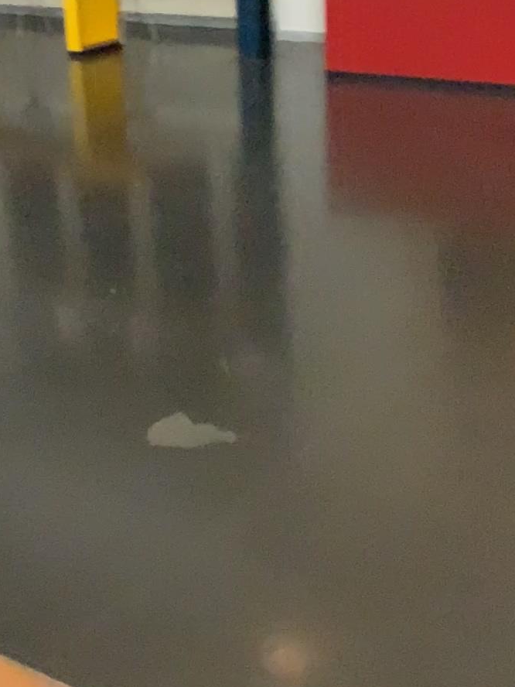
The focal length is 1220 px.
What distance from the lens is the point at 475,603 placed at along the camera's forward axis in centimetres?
246

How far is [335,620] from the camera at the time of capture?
2419 mm

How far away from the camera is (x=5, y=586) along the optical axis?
2565 millimetres

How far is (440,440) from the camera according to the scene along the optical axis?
10.2ft

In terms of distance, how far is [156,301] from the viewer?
13.1 feet

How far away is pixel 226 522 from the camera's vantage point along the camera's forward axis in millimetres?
2766

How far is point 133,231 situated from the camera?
15.2 feet

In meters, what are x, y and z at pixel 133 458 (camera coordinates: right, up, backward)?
(-0.31, -0.28, -3.04)

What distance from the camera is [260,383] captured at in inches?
135

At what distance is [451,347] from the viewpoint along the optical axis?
142 inches
